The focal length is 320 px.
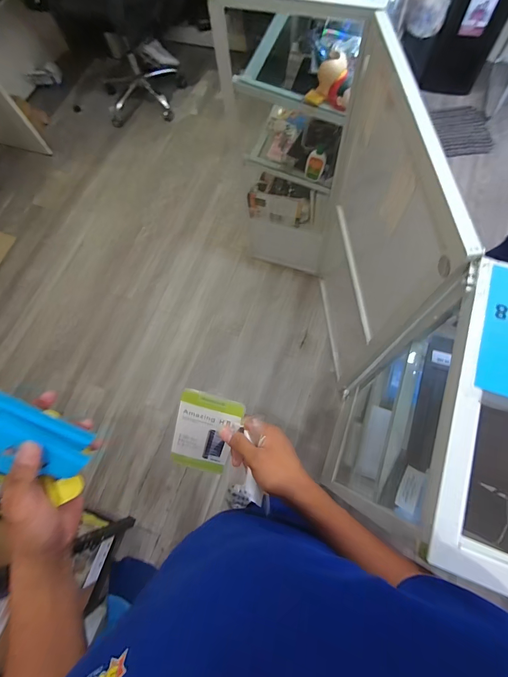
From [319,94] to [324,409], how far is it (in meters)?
1.111

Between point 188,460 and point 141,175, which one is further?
point 141,175

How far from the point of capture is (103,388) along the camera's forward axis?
1517 millimetres

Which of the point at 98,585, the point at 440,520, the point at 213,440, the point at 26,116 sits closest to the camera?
the point at 440,520

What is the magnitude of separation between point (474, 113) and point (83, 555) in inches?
109.11

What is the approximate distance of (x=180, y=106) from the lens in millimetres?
2072

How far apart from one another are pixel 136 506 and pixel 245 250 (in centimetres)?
126.7

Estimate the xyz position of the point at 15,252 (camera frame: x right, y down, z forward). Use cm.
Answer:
(-132.4, -47.7, 179.6)

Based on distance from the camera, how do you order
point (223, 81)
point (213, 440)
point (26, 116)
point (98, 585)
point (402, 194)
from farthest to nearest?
1. point (26, 116)
2. point (98, 585)
3. point (223, 81)
4. point (402, 194)
5. point (213, 440)

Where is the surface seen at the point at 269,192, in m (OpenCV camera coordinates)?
(0.060, -0.579, 1.289)

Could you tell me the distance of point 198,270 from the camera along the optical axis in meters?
1.690

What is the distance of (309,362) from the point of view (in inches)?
58.31

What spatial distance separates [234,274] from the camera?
166.6cm

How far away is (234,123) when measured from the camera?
72.87 inches

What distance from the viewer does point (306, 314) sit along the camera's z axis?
62.62 inches

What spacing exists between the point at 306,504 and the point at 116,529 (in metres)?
1.053

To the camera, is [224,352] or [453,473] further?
[224,352]

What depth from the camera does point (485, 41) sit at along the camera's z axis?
64.27 inches

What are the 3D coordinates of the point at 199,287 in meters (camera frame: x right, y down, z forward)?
(-0.276, -0.259, 1.652)

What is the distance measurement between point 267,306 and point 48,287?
114.6cm

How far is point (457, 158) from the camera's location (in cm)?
171.7

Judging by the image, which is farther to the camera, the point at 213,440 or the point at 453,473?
the point at 213,440

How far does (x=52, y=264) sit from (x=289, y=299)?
51.06 inches
